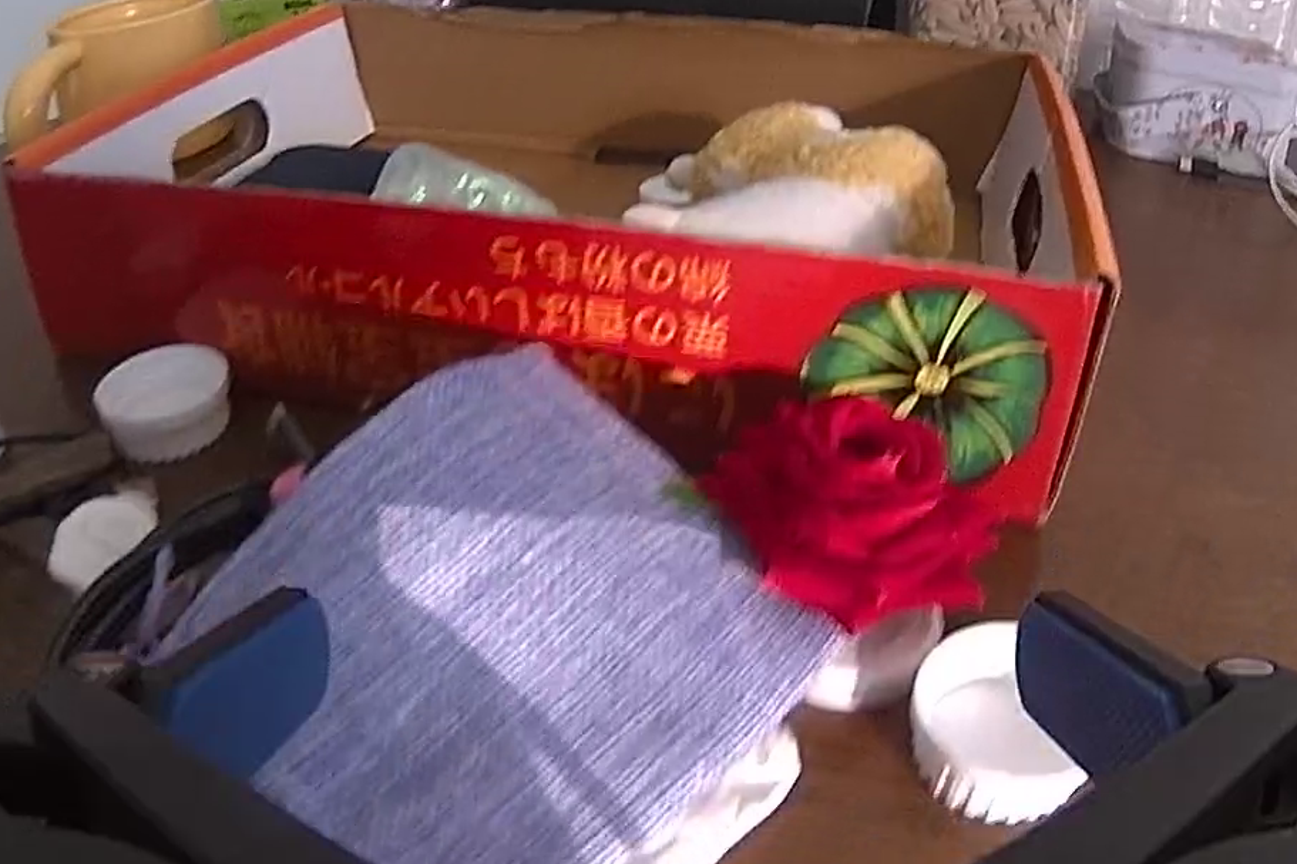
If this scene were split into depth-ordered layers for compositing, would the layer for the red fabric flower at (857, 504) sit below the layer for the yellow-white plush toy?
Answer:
no
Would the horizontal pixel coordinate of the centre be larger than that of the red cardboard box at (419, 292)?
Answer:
yes
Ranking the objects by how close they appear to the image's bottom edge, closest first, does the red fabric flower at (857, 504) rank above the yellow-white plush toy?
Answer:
yes
